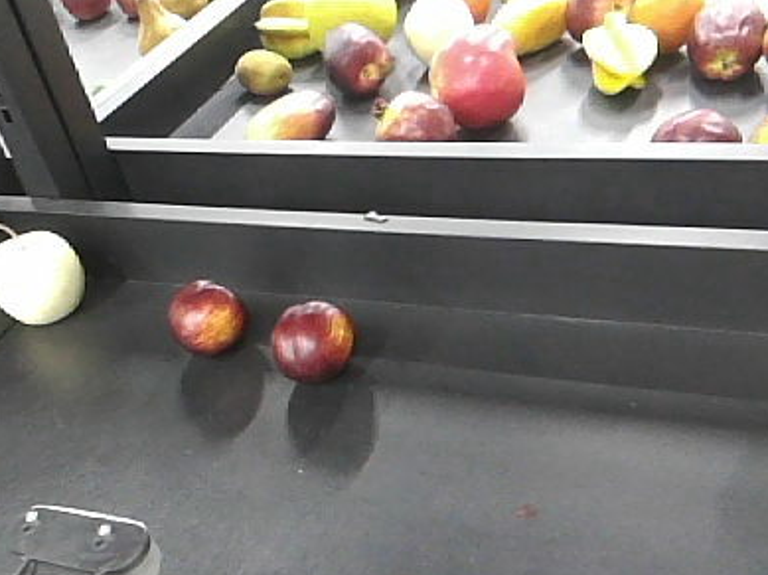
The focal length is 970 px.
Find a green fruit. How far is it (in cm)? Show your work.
Location: (261, 70)
Edges: (235, 73), (291, 73)
Size in the image = 291 - 235 = 56 px
Actual size: about 6.9 cm
Distance = focal length * actual size / size in the image = 970 * 6.9 / 56 = 119.5 cm
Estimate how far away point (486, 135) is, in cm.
101.2
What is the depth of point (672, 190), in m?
0.782
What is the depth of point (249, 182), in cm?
94.9
